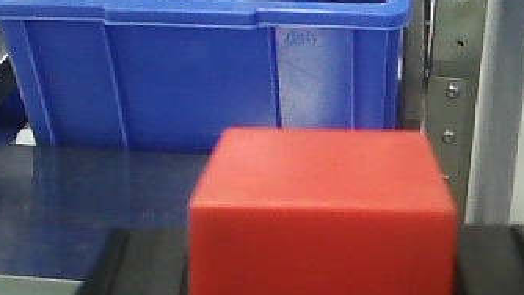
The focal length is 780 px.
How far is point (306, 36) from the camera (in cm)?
60.4
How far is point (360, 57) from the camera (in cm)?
60.8
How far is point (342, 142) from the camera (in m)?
0.11
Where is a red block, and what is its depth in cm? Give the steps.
Pixel: (323, 229)
Edge pixels: (190, 285), (451, 288)
Size in the image = √((451 - 190)² + (288 - 285)²) = 261 px
Physical size ≈ 3.1 cm
Depth = focal length × physical size / size in the image = 780 × 3.1 / 261 = 9.3 cm
